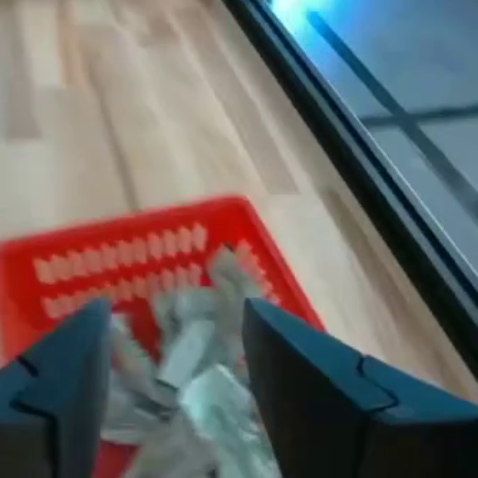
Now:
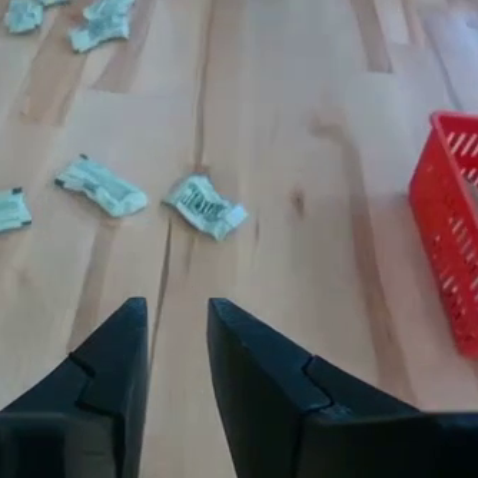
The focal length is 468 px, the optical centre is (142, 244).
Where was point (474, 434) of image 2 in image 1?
on the gripper
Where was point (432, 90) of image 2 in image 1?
[88, 147]
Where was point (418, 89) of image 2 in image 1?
[70, 151]
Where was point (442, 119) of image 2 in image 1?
[10, 252]
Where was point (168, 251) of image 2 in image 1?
out of view
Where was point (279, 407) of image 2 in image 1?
on the gripper
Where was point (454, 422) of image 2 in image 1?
on the gripper
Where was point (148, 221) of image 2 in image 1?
out of view
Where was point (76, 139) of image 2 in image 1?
out of view
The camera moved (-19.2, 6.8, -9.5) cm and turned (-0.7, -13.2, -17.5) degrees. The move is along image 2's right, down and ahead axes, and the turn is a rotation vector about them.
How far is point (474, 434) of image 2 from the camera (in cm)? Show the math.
Same point in image 1: it moves with the camera, so can't triangulate
Depth by eye ≈ 3.6 cm
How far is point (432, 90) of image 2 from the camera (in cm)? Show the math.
Same point in image 1: (88, 147)
Lens distortion: small
Without the rotation = (88, 147) rotated by (0.7, 13.2, 17.5) degrees = (228, 145)
Disparity in x = 228 - 432 = -204 px
Pixels from centre = 228 - 142 = 86 px
Depth = (focal length × move right - pixels from centre × move ahead) / disparity = (468 × (-19.2) - 86 × (-9.5)) / (-204) = (-8985.6 - (-817)) / (-204) = -8168.6 / (-204) = 40.0 cm
